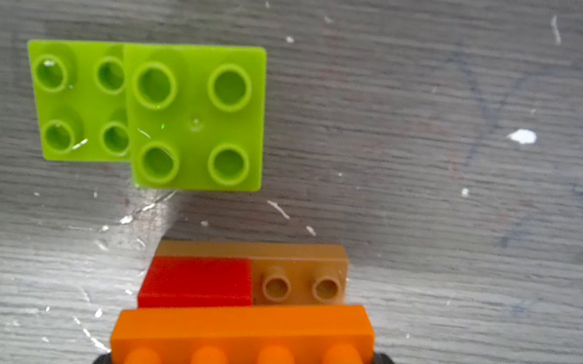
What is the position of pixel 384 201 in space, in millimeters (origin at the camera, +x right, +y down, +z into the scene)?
(29, 6, 119)

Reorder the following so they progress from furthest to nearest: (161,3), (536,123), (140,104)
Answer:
(536,123) → (161,3) → (140,104)

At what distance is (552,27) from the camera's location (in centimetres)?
10.5

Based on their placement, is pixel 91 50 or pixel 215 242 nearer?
pixel 91 50

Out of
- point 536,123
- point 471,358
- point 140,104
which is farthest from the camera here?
point 471,358

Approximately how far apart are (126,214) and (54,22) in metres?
0.06

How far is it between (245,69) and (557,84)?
94 mm

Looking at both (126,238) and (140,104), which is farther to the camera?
(126,238)

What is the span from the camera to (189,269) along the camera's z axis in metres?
0.10

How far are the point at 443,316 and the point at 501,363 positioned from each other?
3.1 centimetres

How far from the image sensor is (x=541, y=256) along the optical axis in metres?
0.13

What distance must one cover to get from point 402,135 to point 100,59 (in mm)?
87

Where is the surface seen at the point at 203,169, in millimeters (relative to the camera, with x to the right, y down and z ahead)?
(-21, -3, 80)

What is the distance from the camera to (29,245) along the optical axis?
11.4 centimetres

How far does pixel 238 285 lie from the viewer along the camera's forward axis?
0.327 feet

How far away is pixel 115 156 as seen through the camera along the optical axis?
9.2 centimetres

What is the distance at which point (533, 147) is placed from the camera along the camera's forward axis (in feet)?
0.38

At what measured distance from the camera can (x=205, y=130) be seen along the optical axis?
0.08 metres

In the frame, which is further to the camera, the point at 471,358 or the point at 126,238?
the point at 471,358

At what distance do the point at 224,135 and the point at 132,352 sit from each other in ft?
0.17

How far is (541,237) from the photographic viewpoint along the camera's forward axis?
0.420ft

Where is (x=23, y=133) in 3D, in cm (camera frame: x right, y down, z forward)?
(-8.3, -1.4, 10.2)

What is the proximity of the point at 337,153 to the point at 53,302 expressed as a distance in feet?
0.37
